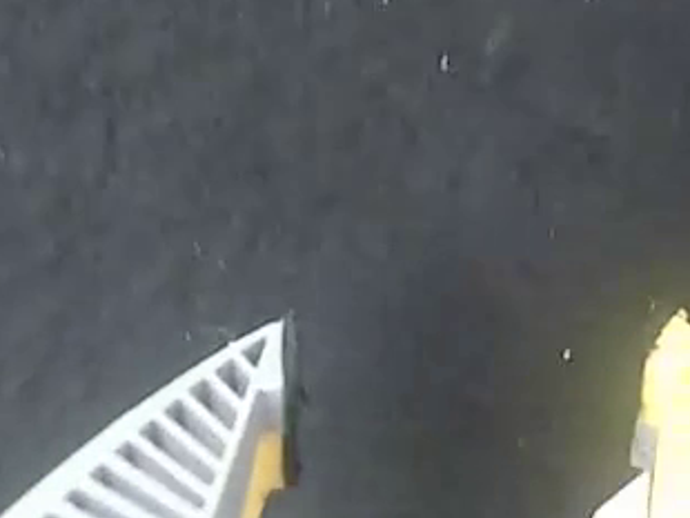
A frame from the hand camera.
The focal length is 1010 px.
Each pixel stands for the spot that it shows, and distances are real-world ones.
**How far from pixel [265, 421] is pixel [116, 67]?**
About 0.100 metres, straight-line.

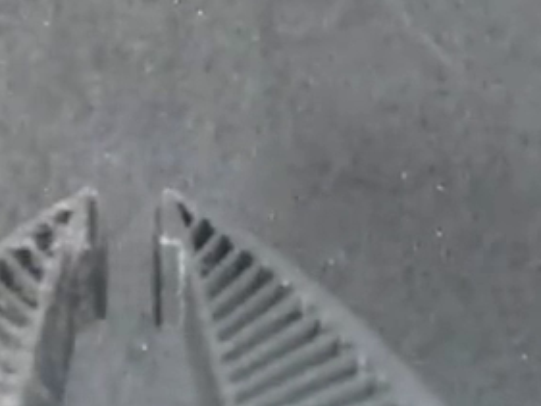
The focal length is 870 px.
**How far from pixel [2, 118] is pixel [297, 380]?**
About 0.098 metres, straight-line.

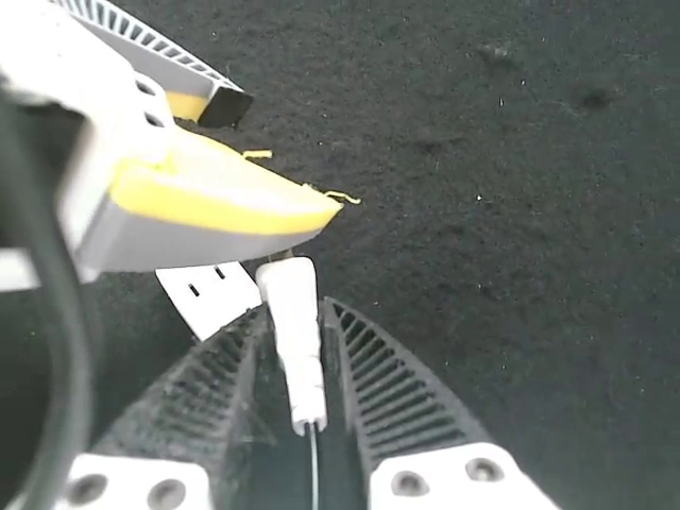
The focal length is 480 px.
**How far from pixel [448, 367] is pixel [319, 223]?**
About 0.125 metres, straight-line.

